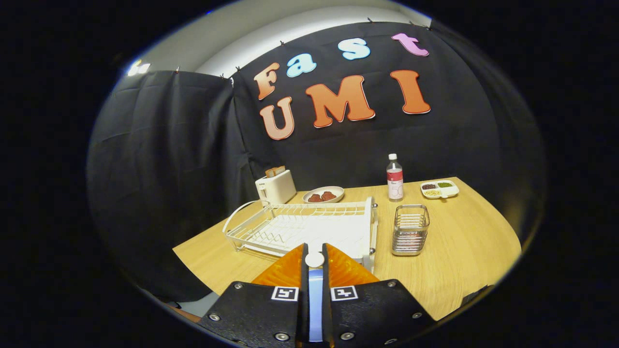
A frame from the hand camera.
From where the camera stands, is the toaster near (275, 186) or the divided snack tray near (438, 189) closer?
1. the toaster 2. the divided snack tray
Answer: 2
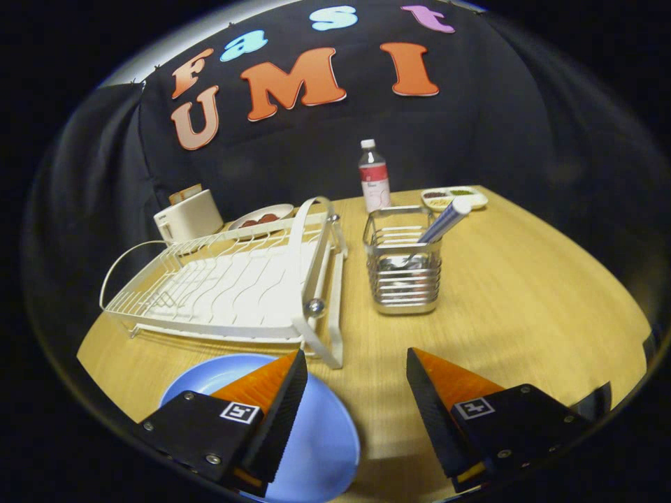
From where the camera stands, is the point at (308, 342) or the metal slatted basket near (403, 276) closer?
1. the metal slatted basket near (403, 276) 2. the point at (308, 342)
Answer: 2
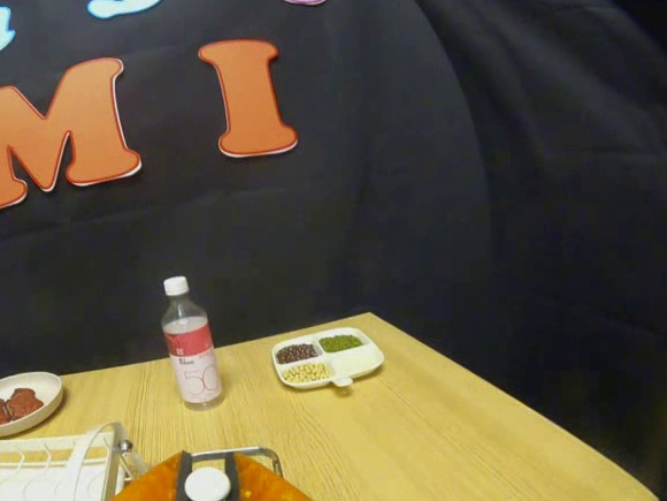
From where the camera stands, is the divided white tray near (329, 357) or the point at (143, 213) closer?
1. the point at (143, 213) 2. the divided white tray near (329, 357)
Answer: 2
